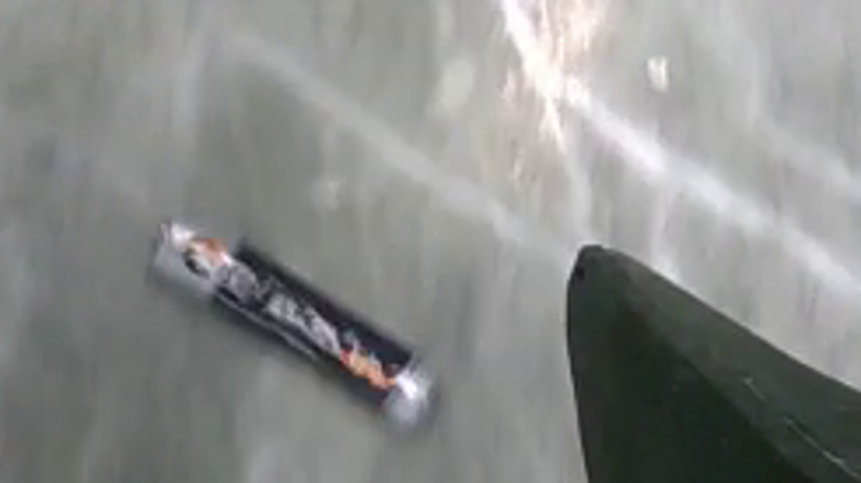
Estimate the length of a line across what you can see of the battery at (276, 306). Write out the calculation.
Physical size: about 4.6 cm
Endpoints: (158, 232), (431, 403)
Apparent size = sqrt((431 - 158)^2 + (403 - 232)^2) = 322 px
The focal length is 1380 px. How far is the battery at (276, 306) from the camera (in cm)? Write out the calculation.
Distance = focal length * physical size / apparent size = 1380 * 4.6 / 322 = 19.7 cm
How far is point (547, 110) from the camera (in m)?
0.196
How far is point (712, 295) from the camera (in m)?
0.194
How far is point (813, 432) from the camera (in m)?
0.094
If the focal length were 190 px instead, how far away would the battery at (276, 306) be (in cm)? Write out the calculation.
Distance = focal length * physical size / apparent size = 190 * 4.6 / 322 = 2.7 cm
